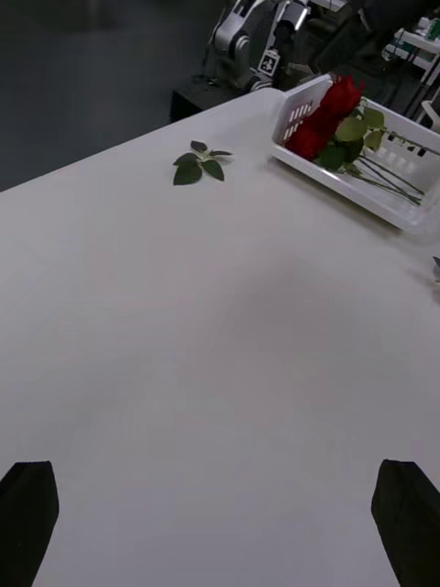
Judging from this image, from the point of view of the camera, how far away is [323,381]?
0.44m

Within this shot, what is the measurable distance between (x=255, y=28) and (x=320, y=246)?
1798 millimetres

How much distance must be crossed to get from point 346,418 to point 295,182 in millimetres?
475

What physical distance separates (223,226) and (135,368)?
28.4 centimetres

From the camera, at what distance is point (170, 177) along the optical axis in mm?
629

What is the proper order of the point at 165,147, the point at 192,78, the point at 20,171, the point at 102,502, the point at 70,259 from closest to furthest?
the point at 102,502, the point at 70,259, the point at 165,147, the point at 20,171, the point at 192,78

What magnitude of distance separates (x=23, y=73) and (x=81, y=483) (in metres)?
2.77

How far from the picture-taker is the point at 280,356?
0.45 meters

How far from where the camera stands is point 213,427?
0.37m

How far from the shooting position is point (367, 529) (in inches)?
13.42

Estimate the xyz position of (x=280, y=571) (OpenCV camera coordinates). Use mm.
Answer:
(53, 238, 303)

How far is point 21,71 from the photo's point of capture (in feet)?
7.52

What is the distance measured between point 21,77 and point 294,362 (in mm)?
2669

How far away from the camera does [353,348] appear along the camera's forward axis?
479 millimetres

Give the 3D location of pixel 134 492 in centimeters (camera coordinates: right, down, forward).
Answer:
(-7.4, 17.6, 31.5)

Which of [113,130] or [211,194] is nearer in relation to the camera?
[211,194]

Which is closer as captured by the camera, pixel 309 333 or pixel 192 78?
pixel 309 333

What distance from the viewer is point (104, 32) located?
9.874 feet

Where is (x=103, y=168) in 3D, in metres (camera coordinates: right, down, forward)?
(-0.192, -0.211, 0.600)

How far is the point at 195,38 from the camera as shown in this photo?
136.92 inches

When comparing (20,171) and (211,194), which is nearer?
(211,194)

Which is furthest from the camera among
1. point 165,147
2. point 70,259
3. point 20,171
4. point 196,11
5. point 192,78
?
point 196,11

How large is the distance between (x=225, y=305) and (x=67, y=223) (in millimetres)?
250
